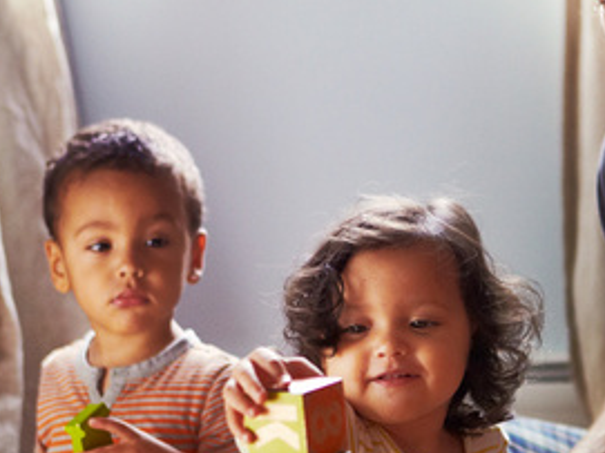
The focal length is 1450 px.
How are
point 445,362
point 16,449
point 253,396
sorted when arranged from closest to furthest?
point 253,396, point 445,362, point 16,449

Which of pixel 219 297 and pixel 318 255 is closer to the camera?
pixel 318 255

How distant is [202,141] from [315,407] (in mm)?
1517

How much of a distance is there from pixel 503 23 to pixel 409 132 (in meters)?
0.25

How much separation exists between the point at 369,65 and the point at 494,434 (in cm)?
117

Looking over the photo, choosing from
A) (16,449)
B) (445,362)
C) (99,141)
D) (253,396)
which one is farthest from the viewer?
(16,449)

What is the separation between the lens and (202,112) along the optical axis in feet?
7.93

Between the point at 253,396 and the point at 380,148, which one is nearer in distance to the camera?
the point at 253,396

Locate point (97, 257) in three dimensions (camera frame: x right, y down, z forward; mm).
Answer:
(-237, 37, 1686)

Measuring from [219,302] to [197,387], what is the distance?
77 cm

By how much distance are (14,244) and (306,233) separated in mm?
491

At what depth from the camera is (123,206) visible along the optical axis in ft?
5.53

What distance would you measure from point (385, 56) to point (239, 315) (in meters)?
0.50

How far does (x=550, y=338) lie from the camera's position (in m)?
2.54

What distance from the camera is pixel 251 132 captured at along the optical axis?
2.44 metres

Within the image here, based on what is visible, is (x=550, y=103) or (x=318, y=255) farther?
(x=550, y=103)

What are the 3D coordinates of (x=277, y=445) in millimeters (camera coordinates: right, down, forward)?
(-16, 143, 942)

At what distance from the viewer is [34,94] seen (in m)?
2.27

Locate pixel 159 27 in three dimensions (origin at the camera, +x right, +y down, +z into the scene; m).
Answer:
(-0.23, -0.32, 2.40)

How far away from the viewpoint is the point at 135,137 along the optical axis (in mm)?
1729

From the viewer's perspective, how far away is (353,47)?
2.46 m

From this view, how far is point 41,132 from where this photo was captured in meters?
2.27

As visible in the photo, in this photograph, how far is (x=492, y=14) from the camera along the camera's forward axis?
8.20 feet
